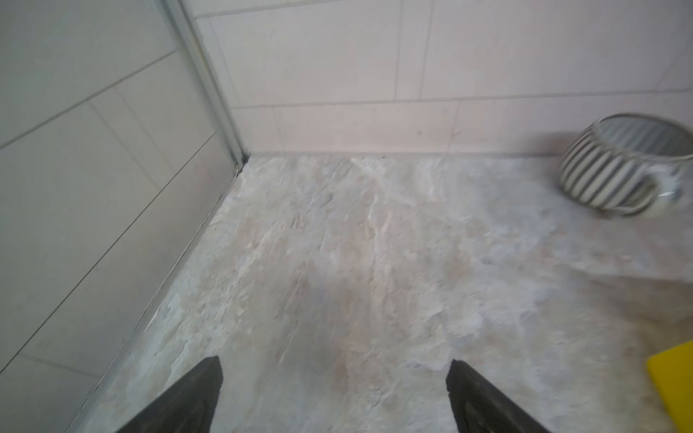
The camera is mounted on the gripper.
Measured from the camera, the surface at (269, 257) is thirty-one centimetres away.
Taking depth into account, the striped mug near (614, 165) and the surface at (55, 240) are fifty-six centimetres apart.
From the camera's viewpoint, the farther of the surface at (594, 220) and the surface at (55, 240) is the surface at (594, 220).
